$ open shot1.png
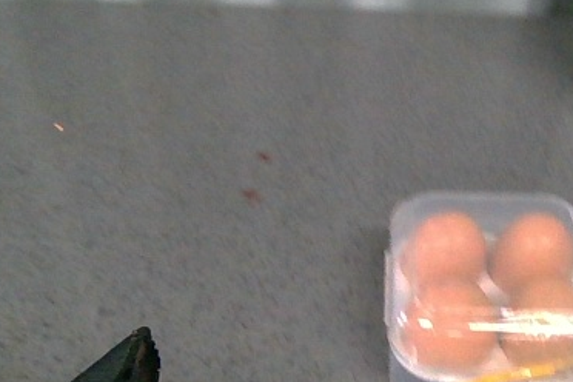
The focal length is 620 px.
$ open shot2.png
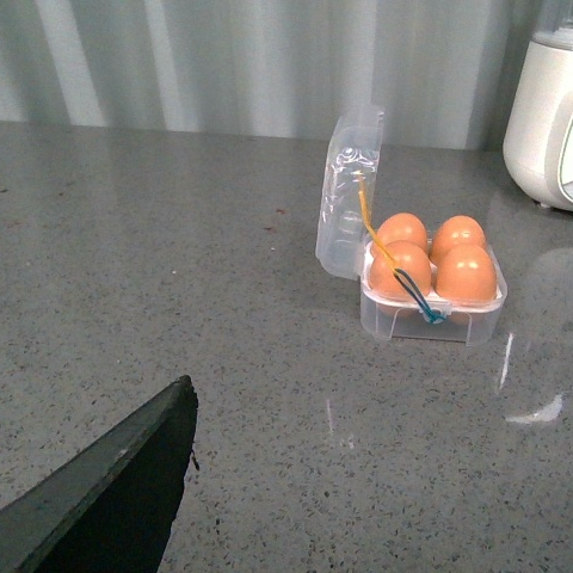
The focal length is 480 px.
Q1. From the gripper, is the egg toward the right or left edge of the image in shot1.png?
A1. right

